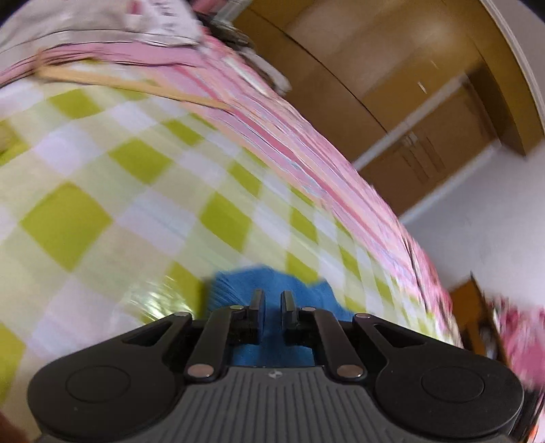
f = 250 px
The depth gap between the spot at x=264, y=370 and the farther spot at x=282, y=48 is 1.56 metres.
By my estimate, the spot at x=452, y=256 is 2.10 metres from the camera.
Measured from the camera, the spot at x=233, y=139 is 0.42 metres away.
The z-distance from the camera to the spot at x=422, y=209 is 2.86 metres.
